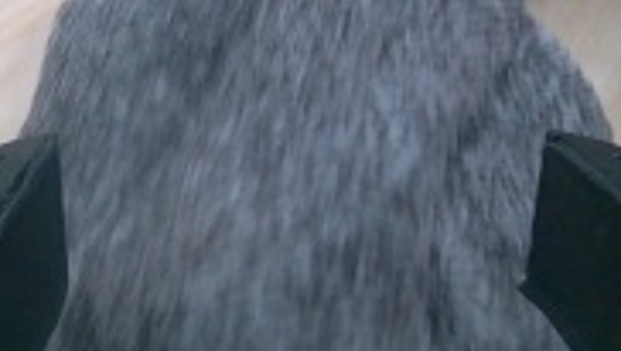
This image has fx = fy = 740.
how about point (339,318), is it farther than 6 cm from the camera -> yes
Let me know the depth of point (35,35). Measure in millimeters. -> 177 mm
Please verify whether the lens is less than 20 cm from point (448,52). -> yes
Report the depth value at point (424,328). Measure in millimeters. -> 123 mm
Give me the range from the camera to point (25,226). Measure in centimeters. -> 8.2 cm
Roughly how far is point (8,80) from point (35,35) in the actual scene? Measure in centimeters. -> 1.5 cm
